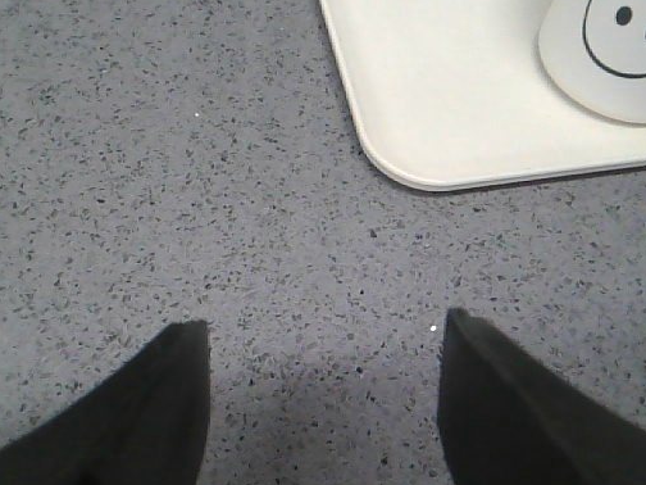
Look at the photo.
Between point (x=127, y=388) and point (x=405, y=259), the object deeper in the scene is point (x=405, y=259).
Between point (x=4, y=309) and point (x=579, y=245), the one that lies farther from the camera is point (x=579, y=245).
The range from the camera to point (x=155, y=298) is 24.6 centimeters.
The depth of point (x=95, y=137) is 27.9 centimeters.
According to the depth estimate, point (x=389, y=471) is 22.5 centimeters from the camera.
